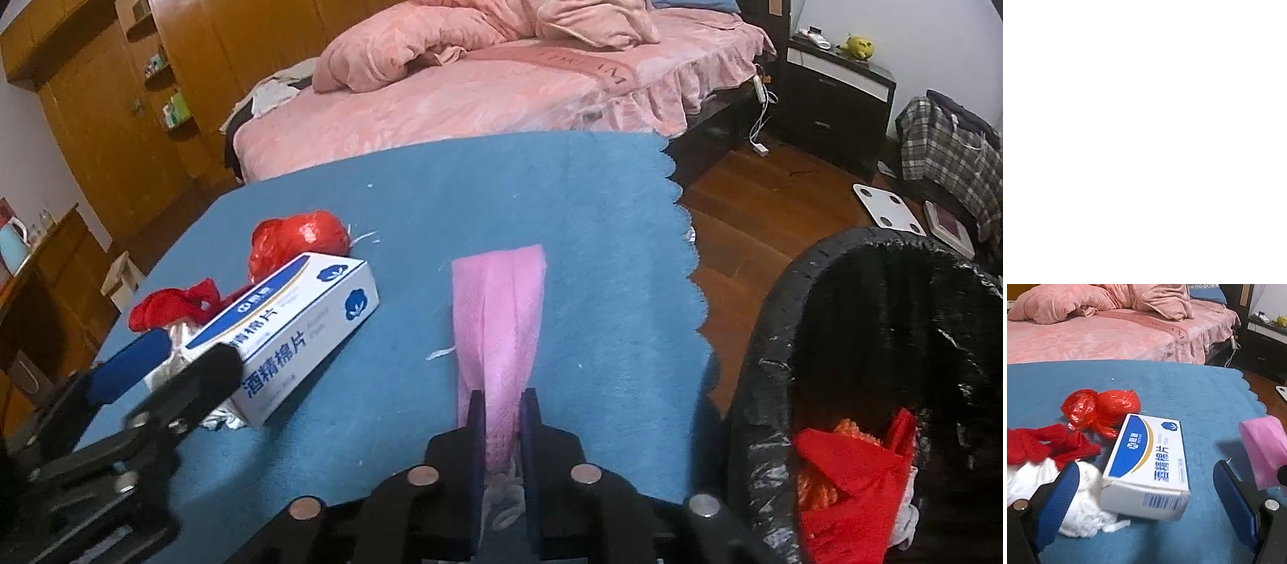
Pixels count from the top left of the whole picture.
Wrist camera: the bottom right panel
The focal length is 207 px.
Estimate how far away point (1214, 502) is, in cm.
16.7
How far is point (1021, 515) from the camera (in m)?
0.061
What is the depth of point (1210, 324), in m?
1.150
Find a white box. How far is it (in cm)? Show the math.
Location: (1152, 463)
Endpoints: (1107, 461), (1187, 473)
Size in the image = sqrt((1187 - 1107)**2 + (473 - 461)**2) = 81 px
Actual size ~ 5.3 cm
Depth = focal length * actual size / size in the image = 207 * 5.3 / 81 = 13.5 cm
